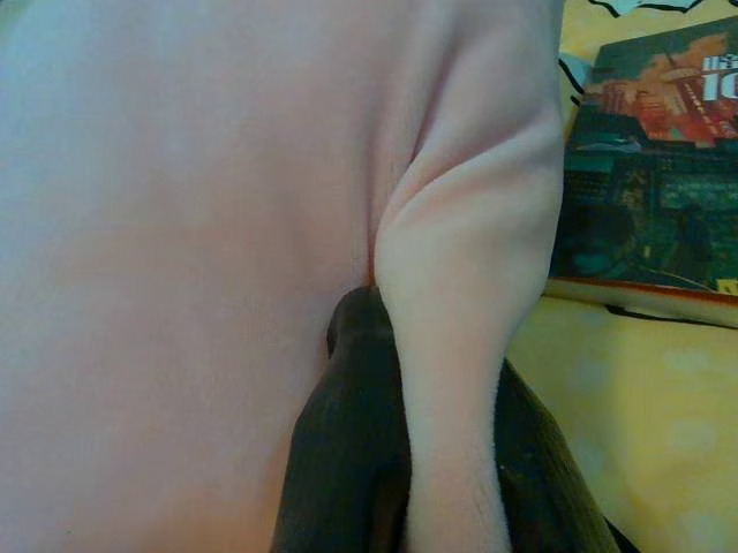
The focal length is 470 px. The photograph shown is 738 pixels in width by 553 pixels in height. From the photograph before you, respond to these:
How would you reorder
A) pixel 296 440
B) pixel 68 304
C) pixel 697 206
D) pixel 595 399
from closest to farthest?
pixel 296 440 → pixel 68 304 → pixel 595 399 → pixel 697 206

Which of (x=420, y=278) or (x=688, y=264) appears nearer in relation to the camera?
(x=420, y=278)

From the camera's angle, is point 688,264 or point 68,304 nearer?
point 68,304

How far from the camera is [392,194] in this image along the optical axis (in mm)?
99

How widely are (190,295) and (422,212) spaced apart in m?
0.049

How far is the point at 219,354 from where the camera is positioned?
0.289 feet

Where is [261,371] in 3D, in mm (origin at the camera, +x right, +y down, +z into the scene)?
(-20, 19, 88)

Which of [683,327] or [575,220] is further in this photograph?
[575,220]

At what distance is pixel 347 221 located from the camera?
10.0cm

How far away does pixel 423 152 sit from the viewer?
0.099 m

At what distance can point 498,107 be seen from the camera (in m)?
0.102

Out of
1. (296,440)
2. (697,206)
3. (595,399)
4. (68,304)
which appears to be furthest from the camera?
(697,206)

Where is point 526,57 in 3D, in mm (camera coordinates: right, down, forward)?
(36, -50, 107)

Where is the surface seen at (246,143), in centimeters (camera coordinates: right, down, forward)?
(-2.7, -2.9, 10.3)

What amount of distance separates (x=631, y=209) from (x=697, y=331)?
59 mm

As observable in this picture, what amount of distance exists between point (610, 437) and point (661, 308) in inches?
2.18

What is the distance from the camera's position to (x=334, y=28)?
0.103 meters

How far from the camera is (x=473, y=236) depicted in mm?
81

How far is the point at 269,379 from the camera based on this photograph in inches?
3.42

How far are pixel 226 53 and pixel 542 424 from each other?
0.333 feet

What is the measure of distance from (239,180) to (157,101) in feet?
0.098

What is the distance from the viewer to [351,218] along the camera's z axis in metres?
0.101
